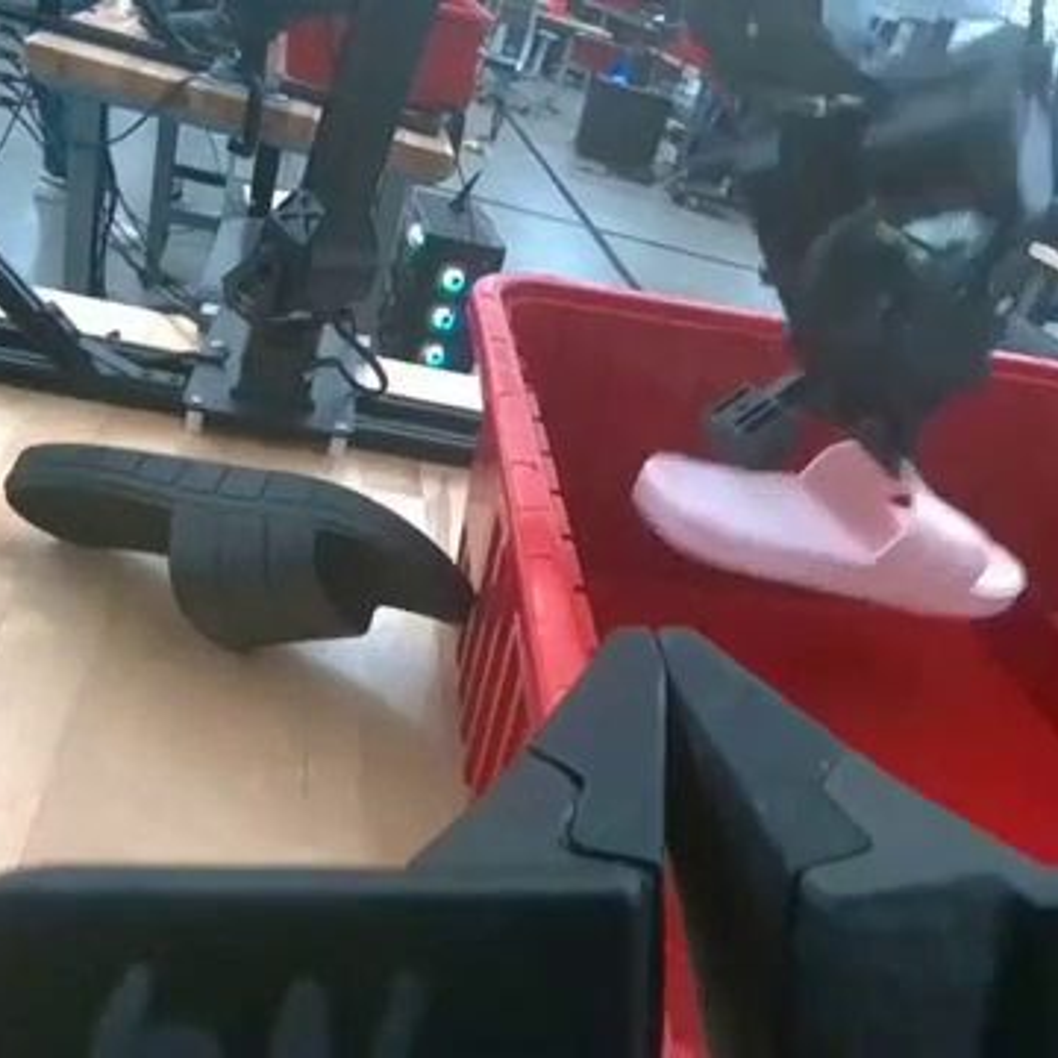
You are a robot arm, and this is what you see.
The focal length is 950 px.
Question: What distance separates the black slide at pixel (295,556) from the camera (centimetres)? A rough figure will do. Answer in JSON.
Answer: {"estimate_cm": 46}

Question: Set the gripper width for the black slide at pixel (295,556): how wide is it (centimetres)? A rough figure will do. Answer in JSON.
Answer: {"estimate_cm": 9}

